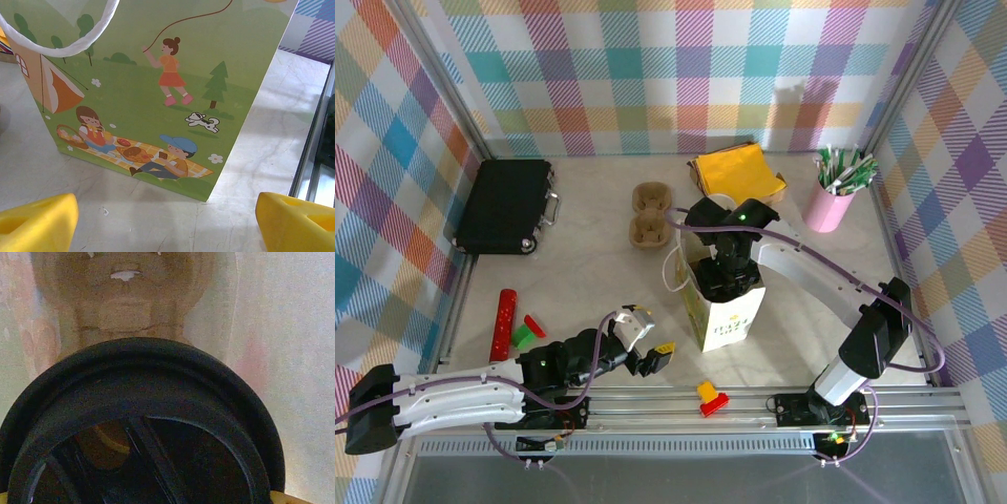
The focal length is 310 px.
Q1. Straight-line distance, the spot at <189, 362> to the takeout coffee at pixel <140, 473> in cm?
A1. 3.5

Q2. the depth at the takeout coffee at pixel <140, 473> in cm?
A2. 8.7

Q3. From where the camera stands, is the spot at <249, 413> or the spot at <93, 404> closer?
A3. spot at <93, 404>

Q4. What's the camera's distance to the spot at <217, 366> in cm?
A4. 9.4

Q5. Estimate depth: the spot at <133, 437>. Measure in cm.
A5. 8.2

Q6. Estimate depth: the spot at <36, 495>. Measure in cm.
A6. 8.0

Q7. From where this photo was taken, how far away is the spot at <189, 362> in cm?
A7. 9.2

